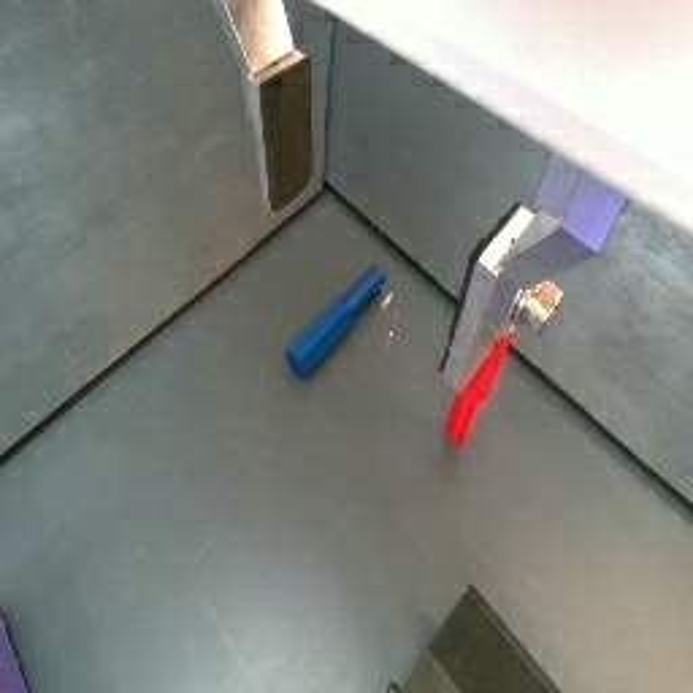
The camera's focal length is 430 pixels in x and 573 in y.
point (98, 580) depth estimate:
0.27m
point (50, 445) depth estimate:
0.31m
point (74, 439) z-depth:
0.31m
range to point (423, 507):
0.29m
range offset point (355, 147) behind point (263, 139):
0.26m
depth of point (209, 507):
0.29m
